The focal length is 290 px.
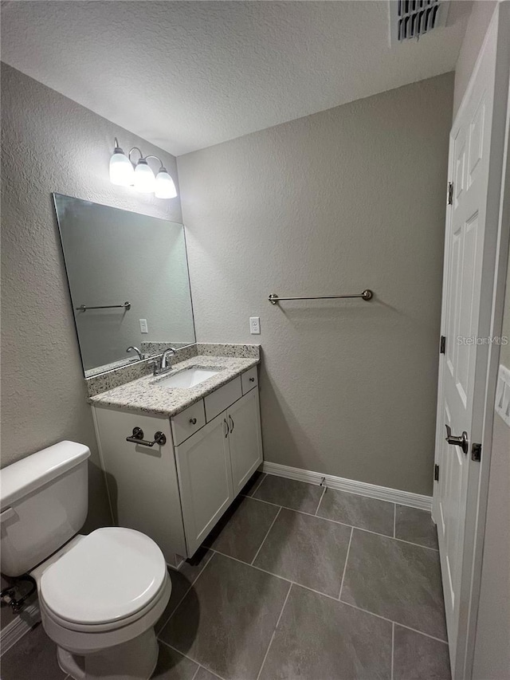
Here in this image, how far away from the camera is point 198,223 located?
6.74 feet

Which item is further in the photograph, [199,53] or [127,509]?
[127,509]

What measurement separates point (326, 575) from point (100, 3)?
2.41 meters

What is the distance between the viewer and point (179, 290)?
6.90 feet

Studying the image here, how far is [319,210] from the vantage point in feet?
5.64

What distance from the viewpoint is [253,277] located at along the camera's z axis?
196 cm

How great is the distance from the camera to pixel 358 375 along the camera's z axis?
179 centimetres

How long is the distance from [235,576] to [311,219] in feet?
6.35

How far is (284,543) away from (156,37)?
92.2 inches

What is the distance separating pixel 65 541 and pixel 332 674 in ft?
3.70

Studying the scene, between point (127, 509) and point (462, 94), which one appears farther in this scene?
point (127, 509)

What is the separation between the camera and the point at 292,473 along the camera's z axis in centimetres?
210

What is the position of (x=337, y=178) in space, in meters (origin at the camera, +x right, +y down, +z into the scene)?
(0.46, -0.91, 1.65)

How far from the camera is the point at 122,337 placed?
1719 millimetres

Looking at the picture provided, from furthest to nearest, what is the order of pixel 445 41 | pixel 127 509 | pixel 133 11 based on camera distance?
pixel 127 509, pixel 445 41, pixel 133 11

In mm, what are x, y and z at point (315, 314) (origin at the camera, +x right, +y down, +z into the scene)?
(376, -159, 1836)

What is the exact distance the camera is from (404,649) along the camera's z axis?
43.3 inches

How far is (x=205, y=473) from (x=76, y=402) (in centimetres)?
73

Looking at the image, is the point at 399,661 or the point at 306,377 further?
the point at 306,377

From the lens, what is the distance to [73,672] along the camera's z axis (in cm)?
108

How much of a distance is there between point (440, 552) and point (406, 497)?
40cm

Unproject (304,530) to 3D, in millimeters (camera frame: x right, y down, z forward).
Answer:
(277, 1078, 1661)

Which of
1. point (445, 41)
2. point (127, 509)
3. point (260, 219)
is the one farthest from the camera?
point (260, 219)
